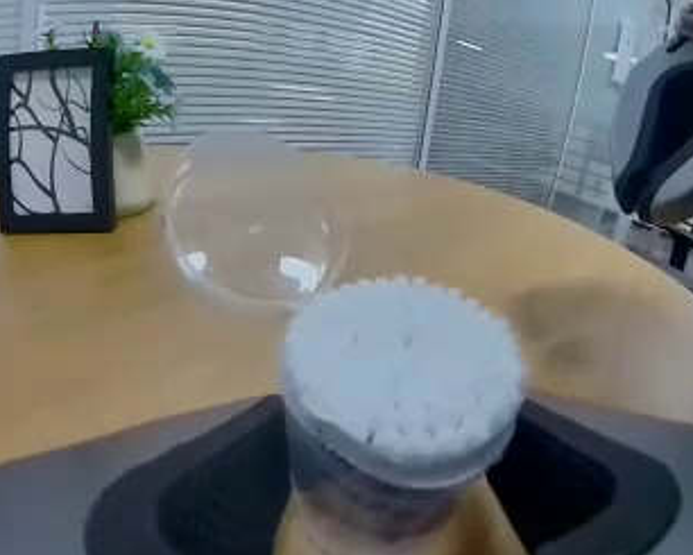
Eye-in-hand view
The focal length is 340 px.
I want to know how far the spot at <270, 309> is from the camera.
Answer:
approx. 208 millimetres
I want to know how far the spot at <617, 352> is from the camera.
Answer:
approx. 183 millimetres
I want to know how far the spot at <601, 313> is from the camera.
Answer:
approx. 224 millimetres
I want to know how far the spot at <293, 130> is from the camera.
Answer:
approx. 881 millimetres
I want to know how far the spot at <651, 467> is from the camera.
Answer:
approx. 44 millimetres
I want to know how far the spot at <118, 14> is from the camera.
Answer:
approx. 545 millimetres
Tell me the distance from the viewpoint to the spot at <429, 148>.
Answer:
approx. 1133 millimetres
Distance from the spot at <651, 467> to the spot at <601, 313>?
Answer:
approx. 229 millimetres
